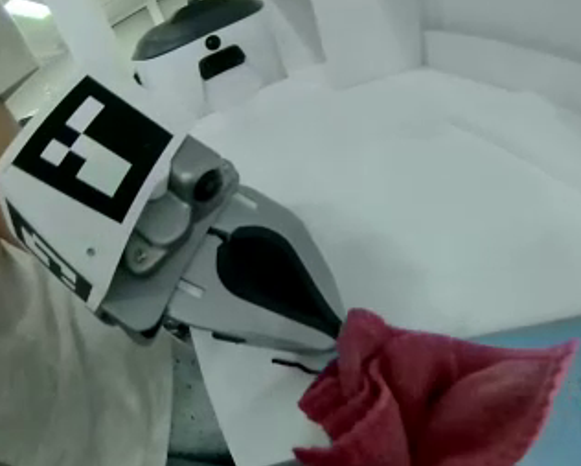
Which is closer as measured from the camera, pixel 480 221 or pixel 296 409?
pixel 296 409

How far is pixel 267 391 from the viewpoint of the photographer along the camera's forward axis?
0.18 meters

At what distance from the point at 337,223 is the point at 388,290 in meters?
0.10

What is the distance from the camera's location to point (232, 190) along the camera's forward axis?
18.0 centimetres

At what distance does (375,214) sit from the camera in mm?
266

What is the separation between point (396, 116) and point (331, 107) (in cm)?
14.4

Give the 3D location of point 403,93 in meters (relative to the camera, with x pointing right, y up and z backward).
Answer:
(0.183, 0.265, -0.481)

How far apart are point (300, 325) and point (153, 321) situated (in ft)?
0.26

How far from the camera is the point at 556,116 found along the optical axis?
0.908 feet

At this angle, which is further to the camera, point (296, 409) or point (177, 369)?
point (177, 369)

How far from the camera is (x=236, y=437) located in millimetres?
165

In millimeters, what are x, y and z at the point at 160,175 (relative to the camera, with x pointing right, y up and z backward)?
(-62, 28, -142)

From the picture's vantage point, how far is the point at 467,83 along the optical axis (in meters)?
0.45

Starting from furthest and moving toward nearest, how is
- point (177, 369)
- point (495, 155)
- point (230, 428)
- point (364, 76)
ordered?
point (364, 76) > point (177, 369) > point (495, 155) > point (230, 428)

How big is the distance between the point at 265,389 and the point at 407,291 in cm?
12.6

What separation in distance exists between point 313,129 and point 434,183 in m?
0.25

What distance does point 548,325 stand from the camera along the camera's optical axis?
0.12 metres

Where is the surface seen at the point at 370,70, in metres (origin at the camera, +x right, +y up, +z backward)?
(0.143, 0.350, -0.572)

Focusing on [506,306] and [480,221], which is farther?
[480,221]

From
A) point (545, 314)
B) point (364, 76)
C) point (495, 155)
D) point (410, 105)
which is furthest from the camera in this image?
point (364, 76)

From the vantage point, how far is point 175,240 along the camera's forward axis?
142 millimetres

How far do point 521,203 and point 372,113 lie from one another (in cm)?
30.1

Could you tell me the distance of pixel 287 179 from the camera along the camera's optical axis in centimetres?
37.6
